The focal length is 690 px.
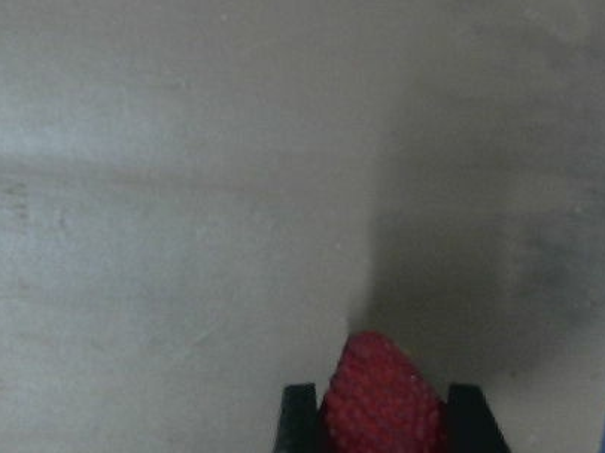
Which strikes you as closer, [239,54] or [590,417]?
[239,54]

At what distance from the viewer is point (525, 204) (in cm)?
16.1

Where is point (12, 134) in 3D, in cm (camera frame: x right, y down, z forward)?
(-6.7, -2.1, 16.2)

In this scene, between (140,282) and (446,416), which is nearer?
(446,416)

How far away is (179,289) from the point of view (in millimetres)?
172

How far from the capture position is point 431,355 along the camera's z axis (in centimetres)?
17.4

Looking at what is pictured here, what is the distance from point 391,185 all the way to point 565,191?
41mm

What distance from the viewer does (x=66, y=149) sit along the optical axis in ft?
0.532

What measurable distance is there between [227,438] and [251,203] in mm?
64

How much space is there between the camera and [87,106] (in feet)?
0.522

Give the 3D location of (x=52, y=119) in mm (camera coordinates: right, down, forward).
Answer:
(-57, -25, 160)

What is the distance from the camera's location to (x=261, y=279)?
17.0 cm

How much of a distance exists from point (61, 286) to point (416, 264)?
87mm

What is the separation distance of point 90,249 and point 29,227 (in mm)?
15

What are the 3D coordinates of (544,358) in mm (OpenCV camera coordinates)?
(60, 33, 172)

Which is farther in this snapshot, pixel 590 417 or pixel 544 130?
pixel 590 417

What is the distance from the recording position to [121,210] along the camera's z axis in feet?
0.545

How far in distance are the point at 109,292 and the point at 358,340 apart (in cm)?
6.2

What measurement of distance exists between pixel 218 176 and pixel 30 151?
0.044 meters

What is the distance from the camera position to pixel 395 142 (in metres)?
0.158

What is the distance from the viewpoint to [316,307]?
171 mm
